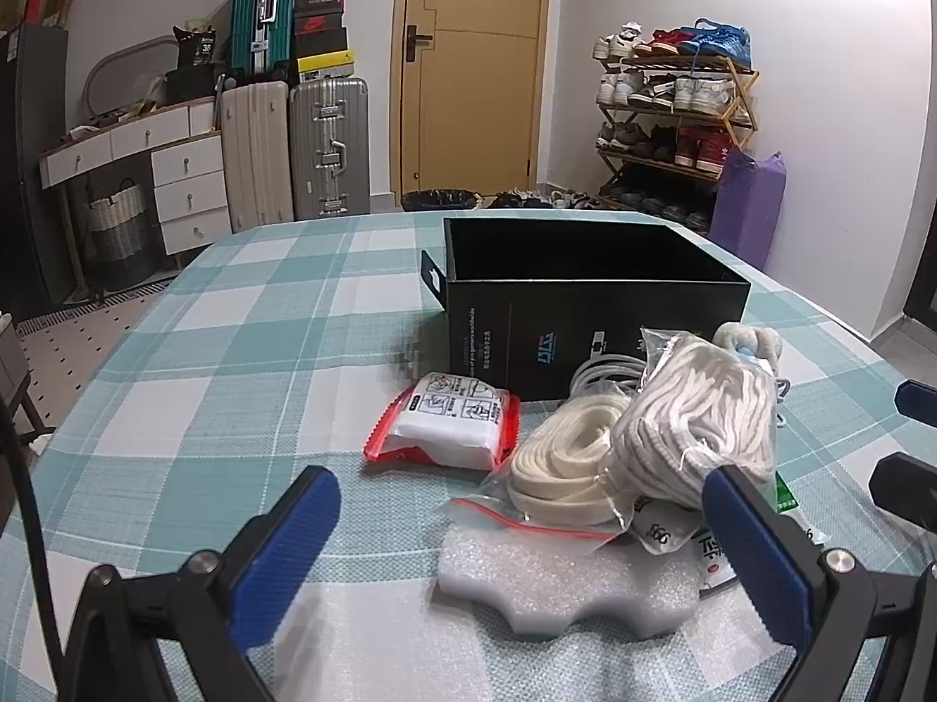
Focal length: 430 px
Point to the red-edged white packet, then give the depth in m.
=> column 449, row 421, 0.19 m
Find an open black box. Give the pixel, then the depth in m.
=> column 597, row 298, 0.22 m
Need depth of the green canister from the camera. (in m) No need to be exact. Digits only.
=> not in view
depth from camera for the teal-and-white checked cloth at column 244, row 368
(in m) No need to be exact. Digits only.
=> 0.25
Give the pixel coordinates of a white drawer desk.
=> column 174, row 157
